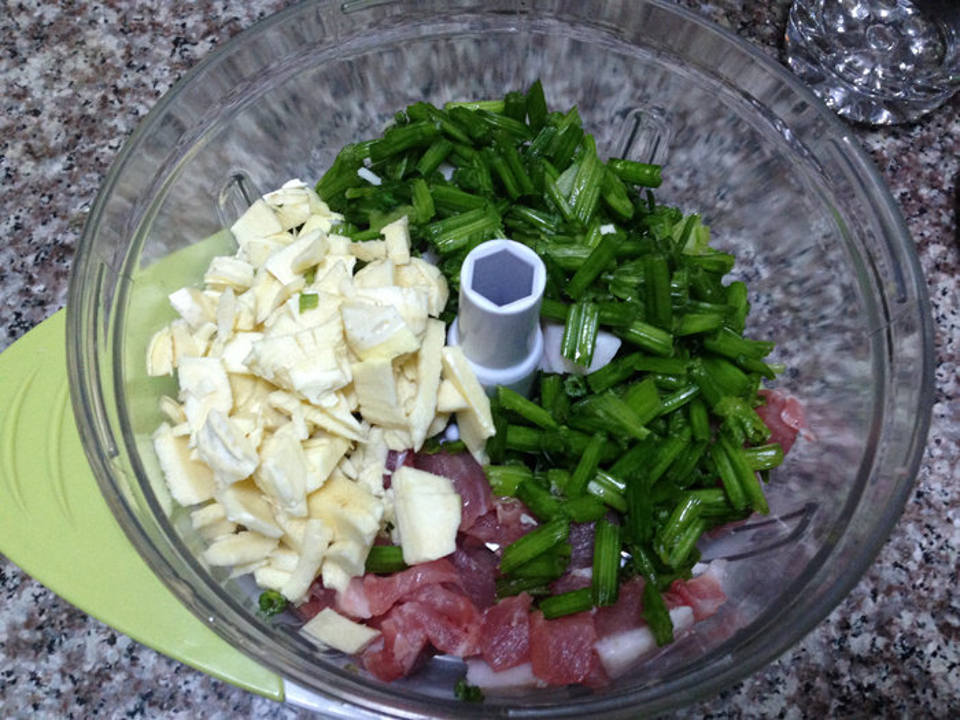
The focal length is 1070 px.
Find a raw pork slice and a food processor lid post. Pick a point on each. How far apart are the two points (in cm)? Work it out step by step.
Raw pork slice: at (406, 583), depth ≈ 24.4 cm
Food processor lid post: at (501, 314), depth ≈ 23.7 cm
Offset in the image plane ≈ 6.5 cm
Depth offset = 24.4 - 23.7 = 0.7 cm
Straight-line distance = √(offset in the image plane² + depth offset²) = √(6.5² + 0.7²) = 6.5 cm
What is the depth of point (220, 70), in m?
0.275
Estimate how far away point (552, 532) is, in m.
0.246
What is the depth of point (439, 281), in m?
0.262
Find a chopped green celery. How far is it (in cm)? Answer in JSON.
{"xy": [605, 564], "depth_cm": 24.6}
